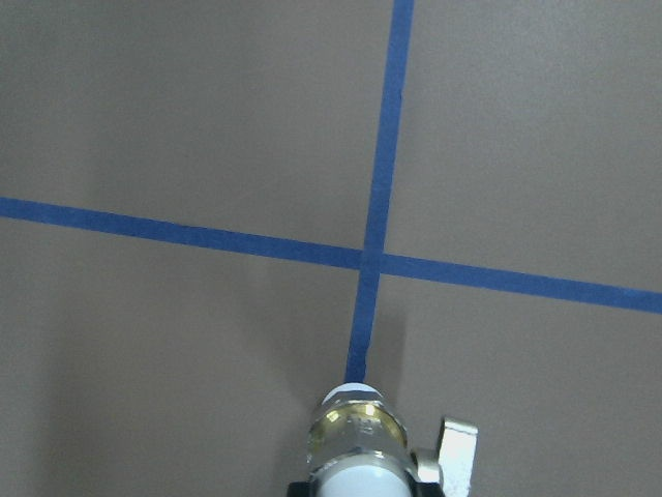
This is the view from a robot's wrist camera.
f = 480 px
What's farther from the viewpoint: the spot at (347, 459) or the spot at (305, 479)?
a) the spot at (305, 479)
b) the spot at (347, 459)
a
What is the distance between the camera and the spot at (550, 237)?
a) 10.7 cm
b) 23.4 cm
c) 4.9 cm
b
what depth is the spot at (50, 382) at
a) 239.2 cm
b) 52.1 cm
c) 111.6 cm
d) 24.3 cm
d
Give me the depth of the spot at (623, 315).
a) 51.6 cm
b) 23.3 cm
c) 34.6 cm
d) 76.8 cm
b
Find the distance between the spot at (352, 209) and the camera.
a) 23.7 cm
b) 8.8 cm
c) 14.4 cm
a
